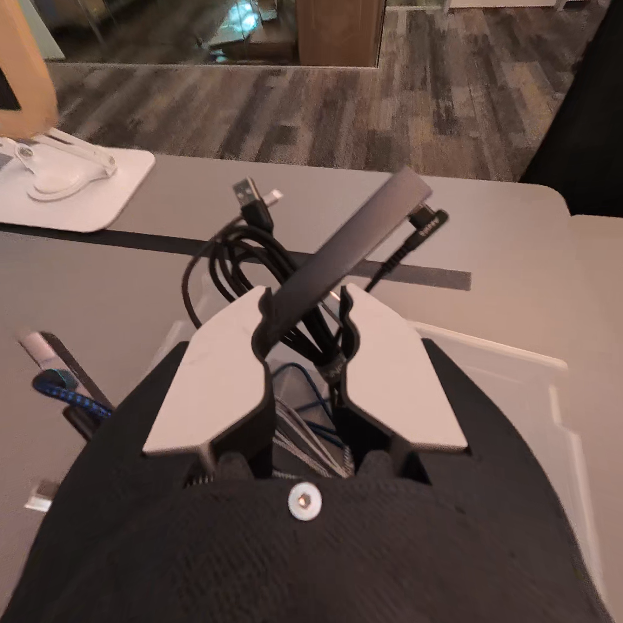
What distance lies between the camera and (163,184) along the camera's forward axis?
0.391m

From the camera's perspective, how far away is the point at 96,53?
2503mm

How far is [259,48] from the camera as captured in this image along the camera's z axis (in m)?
2.141

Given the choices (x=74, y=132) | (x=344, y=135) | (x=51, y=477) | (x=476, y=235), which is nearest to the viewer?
(x=51, y=477)

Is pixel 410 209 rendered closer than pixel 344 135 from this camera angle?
Yes

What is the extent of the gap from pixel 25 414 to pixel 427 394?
334 millimetres

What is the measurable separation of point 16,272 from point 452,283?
1.604ft

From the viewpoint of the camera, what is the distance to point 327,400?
24.0cm

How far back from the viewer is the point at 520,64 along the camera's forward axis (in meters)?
1.992

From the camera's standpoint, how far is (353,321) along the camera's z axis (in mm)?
103

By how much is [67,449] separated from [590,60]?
2.359 feet

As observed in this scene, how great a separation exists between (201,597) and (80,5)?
3992 millimetres

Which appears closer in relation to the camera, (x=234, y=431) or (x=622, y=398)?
(x=234, y=431)

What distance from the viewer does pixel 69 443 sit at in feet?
0.769

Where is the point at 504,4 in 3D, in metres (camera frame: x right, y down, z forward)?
(1.760, -2.782, 2.502)

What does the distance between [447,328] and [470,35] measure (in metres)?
3.273

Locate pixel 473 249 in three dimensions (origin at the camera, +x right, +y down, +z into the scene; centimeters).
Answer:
(18.1, -6.9, 31.5)

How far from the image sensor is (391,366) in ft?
0.278

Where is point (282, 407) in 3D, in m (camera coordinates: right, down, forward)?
(-0.023, 0.080, 0.238)

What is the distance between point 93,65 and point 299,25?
1843mm

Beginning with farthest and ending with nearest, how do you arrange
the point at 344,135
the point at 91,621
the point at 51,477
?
the point at 344,135 → the point at 51,477 → the point at 91,621

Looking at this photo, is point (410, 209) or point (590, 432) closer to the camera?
point (410, 209)

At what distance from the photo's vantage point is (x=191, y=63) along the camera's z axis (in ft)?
7.497
